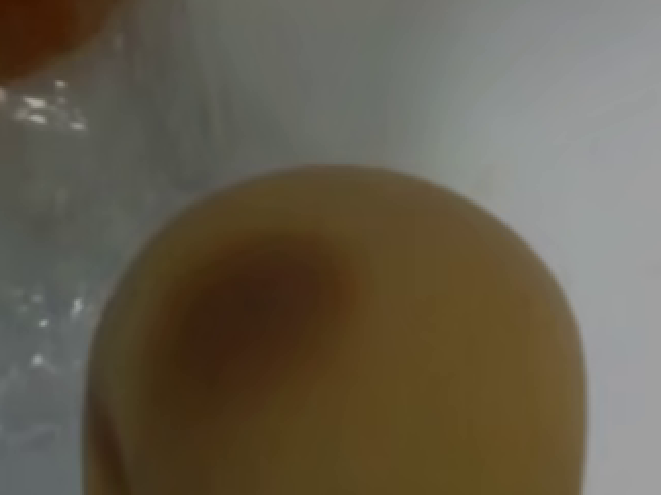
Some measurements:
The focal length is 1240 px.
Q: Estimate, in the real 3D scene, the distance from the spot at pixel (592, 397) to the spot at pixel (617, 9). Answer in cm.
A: around 6.7 centimeters
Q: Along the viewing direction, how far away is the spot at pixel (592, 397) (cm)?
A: around 22.0 centimeters
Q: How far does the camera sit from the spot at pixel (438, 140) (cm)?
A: around 21.5 centimeters
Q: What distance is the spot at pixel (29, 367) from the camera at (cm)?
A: around 21.5 centimeters
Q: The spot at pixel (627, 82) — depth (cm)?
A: around 21.5 centimeters
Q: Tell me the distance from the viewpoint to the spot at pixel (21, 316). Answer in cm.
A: around 21.3 centimeters
